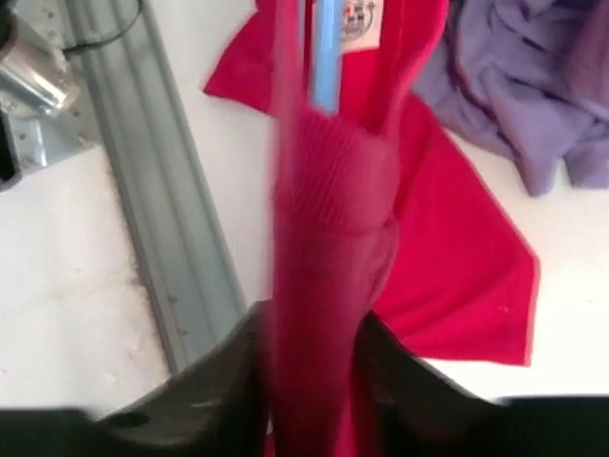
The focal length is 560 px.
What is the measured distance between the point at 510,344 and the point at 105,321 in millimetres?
347

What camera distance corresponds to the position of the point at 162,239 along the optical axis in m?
0.52

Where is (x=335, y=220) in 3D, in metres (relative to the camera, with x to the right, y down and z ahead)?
(0.006, -0.002, 0.109)

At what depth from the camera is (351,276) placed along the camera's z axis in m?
0.11

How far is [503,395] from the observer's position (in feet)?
1.43

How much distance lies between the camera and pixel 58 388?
1.632 ft

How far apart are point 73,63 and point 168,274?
24.5 centimetres

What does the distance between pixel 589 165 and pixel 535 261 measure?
8.7 centimetres

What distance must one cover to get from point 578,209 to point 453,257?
0.11 meters

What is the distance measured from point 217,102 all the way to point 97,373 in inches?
10.62

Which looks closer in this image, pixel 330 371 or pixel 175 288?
pixel 330 371

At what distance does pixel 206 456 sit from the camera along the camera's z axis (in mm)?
61

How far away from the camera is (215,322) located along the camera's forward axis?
19.33 inches

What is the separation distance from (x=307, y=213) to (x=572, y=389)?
1.324 feet

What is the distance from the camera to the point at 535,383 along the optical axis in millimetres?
434

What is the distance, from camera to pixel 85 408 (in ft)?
1.60

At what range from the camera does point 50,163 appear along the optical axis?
54.3cm

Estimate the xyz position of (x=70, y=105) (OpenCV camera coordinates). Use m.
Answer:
(-0.231, -0.121, 0.553)

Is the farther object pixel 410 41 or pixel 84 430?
pixel 410 41

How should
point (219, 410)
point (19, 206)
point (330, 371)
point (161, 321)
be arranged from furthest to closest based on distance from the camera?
point (19, 206) → point (161, 321) → point (330, 371) → point (219, 410)

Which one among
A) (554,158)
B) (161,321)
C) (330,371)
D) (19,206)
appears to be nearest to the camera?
(330,371)

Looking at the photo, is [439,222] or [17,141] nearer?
[439,222]

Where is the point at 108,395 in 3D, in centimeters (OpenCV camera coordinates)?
(-17.0, 14.5, 48.7)
